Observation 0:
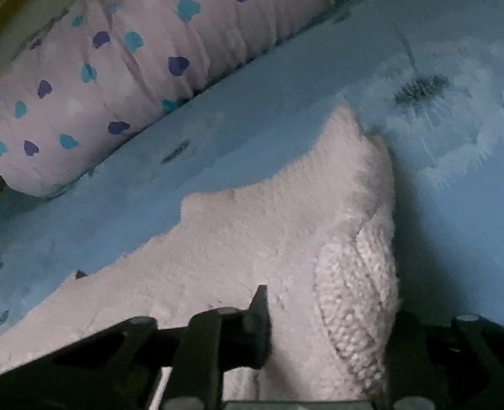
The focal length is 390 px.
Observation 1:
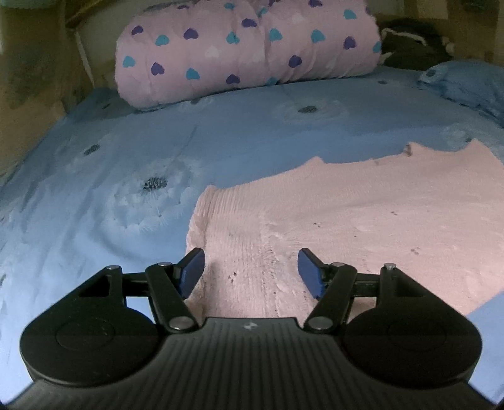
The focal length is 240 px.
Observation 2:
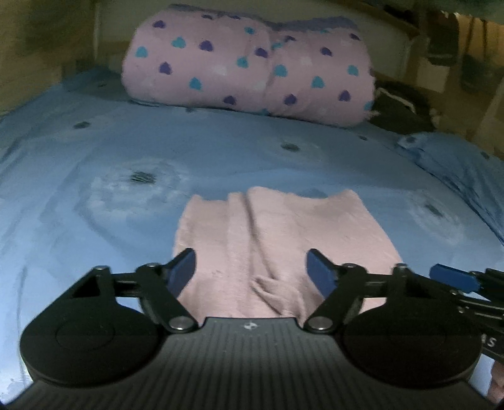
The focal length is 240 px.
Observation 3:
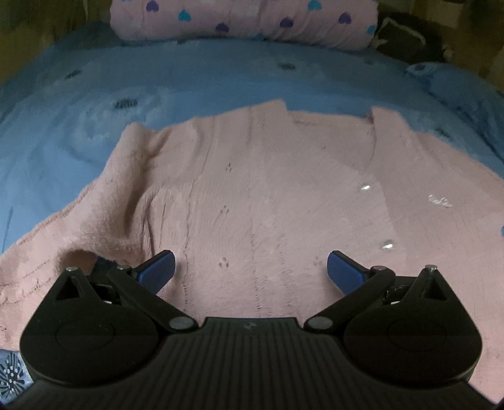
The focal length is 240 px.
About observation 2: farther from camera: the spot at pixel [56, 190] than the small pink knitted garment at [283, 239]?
yes
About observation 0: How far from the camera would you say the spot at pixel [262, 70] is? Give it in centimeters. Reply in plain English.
Looking through the camera, the spot at pixel [262, 70] is about 61.6 centimetres away.
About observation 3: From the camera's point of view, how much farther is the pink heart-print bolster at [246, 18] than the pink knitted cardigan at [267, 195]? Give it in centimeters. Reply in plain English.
The depth of the pink heart-print bolster at [246, 18] minus the depth of the pink knitted cardigan at [267, 195] comes out to 32.1 centimetres.
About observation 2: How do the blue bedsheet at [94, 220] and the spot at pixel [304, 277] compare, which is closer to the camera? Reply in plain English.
In the comparison between the blue bedsheet at [94, 220] and the spot at pixel [304, 277], the closer to the camera is the spot at pixel [304, 277].
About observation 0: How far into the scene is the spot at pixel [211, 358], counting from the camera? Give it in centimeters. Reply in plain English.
The spot at pixel [211, 358] is at a depth of 7.3 centimetres.
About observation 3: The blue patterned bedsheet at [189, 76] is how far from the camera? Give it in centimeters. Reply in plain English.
The blue patterned bedsheet at [189, 76] lies at roughly 40.5 centimetres from the camera.
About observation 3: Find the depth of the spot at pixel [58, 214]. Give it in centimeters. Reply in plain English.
The z-distance from the camera to the spot at pixel [58, 214] is 17.8 centimetres.
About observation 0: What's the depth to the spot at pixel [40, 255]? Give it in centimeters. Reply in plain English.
From the lens, the spot at pixel [40, 255] is about 61.0 centimetres away.
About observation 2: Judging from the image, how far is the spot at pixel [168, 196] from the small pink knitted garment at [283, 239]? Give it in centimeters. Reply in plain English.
The segment joining the spot at pixel [168, 196] and the small pink knitted garment at [283, 239] has a length of 20.0 centimetres.
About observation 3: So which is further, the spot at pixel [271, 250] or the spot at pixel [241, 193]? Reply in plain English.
Of the pair the spot at pixel [271, 250] and the spot at pixel [241, 193], the one farther out is the spot at pixel [241, 193].
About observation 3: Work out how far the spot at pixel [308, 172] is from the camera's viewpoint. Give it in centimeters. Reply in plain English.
The camera is separated from the spot at pixel [308, 172] by 23.9 centimetres.
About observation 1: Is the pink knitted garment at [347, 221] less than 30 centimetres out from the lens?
yes
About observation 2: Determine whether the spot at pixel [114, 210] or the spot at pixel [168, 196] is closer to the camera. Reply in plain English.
From the camera's viewpoint, the closer of the spot at pixel [114, 210] and the spot at pixel [168, 196] is the spot at pixel [114, 210].
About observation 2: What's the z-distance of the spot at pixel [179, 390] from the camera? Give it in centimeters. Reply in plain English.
The image puts the spot at pixel [179, 390] at a depth of 3.6 centimetres.
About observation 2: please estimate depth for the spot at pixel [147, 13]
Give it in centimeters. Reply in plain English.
Looking through the camera, the spot at pixel [147, 13] is about 92.1 centimetres away.
